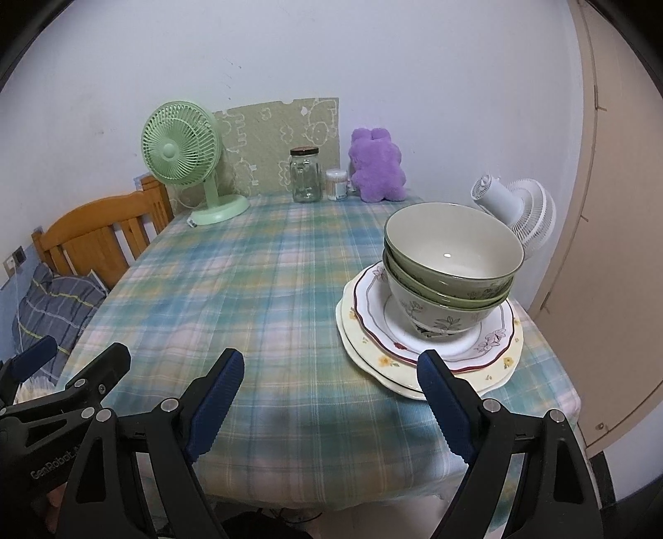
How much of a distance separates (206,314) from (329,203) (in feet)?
1.402

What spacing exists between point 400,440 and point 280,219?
494 millimetres

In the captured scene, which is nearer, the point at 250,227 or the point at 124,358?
the point at 124,358

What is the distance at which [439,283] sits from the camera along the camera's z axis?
16.9 cm

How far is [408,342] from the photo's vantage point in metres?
0.240

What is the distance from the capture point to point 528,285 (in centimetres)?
102.5

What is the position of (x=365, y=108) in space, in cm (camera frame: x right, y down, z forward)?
(10.0, -49.4, 58.9)

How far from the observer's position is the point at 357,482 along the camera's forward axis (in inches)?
6.20

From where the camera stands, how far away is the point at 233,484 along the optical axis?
0.153 meters

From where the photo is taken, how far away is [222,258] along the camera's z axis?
0.439m

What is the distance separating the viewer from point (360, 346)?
0.731ft

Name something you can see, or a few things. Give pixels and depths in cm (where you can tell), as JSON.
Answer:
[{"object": "glass jar", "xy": [306, 174]}, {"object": "plaid-covered table", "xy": [249, 290], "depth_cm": 35.9}, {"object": "purple plush toy", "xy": [375, 166], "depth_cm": 58.9}, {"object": "white fan", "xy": [518, 207], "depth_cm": 57.5}, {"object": "cotton-swab tub", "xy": [337, 185], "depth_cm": 61.6}, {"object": "green desk fan", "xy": [182, 162], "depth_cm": 43.9}]

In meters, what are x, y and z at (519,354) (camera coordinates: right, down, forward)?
(0.189, 0.071, 0.197)

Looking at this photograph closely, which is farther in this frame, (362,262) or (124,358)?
(362,262)

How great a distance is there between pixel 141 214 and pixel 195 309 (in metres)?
0.619

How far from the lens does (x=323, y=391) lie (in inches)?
9.11

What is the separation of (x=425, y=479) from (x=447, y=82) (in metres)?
0.897

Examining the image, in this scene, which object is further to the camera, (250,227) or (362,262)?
(250,227)
